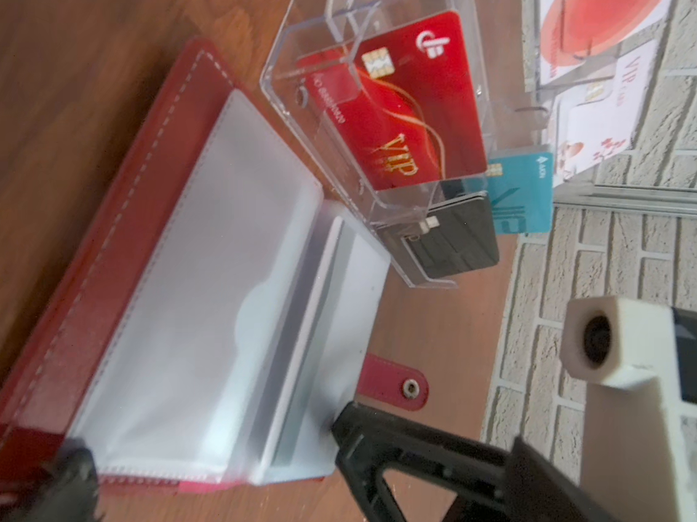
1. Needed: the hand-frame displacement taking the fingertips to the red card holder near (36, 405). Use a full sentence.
The three-part move needed to put the fingertips on the red card holder is 2.0 inches left, 0.9 inches up and 0.1 inches back.
